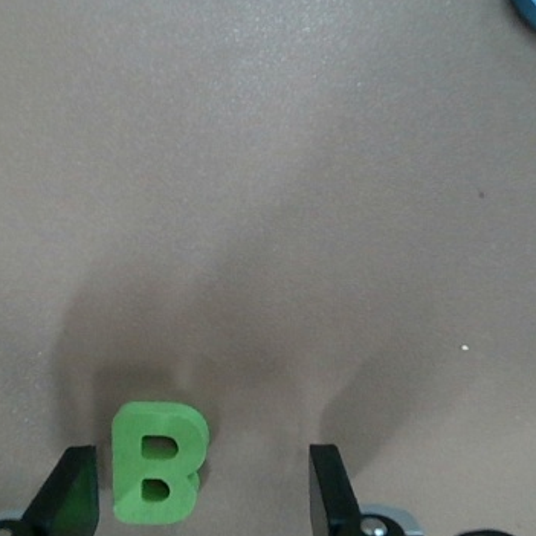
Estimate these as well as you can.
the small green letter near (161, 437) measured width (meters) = 0.023
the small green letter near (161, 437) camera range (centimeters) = 15.1
